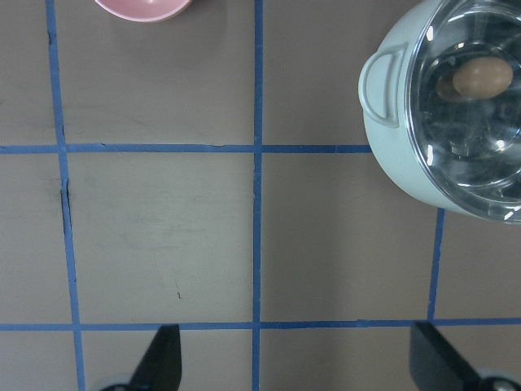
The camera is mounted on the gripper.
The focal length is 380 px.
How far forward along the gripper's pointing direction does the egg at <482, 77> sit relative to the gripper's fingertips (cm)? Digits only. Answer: 23.9
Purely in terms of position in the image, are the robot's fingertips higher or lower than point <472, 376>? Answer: higher
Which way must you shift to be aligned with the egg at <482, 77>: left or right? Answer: right
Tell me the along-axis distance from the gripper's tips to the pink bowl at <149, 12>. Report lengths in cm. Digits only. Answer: 27.3
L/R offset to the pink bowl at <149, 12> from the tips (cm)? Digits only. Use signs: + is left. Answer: 13.6
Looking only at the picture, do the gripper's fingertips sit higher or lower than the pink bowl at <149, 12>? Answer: lower
